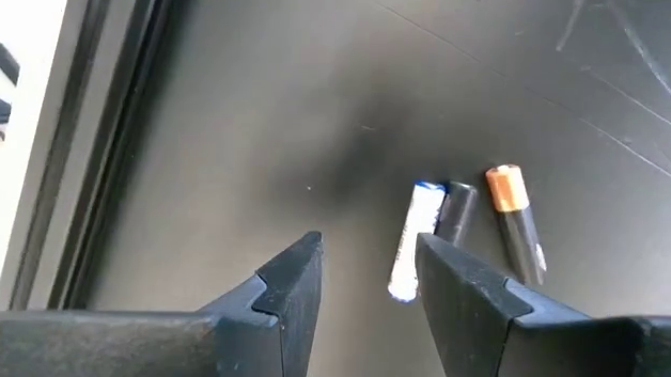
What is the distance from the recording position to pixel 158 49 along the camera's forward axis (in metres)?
0.124

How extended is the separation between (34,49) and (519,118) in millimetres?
158

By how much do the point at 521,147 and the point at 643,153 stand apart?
41mm

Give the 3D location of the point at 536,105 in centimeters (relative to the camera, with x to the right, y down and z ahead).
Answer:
(6.9, -2.8, 11.7)

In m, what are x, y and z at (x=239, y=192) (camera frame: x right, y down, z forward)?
(-0.037, 0.002, 0.134)

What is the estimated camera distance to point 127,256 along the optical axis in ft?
0.476

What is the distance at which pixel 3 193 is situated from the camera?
0.384 ft

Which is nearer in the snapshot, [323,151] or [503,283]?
[503,283]

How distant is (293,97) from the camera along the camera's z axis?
0.124m

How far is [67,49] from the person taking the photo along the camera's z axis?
10.6 cm

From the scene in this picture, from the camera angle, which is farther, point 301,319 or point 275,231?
point 275,231

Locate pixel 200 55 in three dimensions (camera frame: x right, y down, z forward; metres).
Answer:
(-0.048, -0.048, 0.123)

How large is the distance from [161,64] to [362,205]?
0.294ft

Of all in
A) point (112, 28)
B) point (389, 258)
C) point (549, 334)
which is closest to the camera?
point (549, 334)

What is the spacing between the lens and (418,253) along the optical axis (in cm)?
10.1

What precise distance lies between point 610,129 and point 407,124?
0.069 meters

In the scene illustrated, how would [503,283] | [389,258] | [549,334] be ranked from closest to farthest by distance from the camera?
[549,334], [503,283], [389,258]

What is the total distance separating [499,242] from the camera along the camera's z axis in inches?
5.06

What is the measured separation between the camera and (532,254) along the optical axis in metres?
0.121

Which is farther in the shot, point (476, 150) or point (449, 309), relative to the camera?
point (476, 150)

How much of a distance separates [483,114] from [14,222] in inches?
6.58

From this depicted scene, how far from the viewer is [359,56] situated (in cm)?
11.9

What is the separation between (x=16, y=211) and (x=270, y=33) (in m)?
0.107
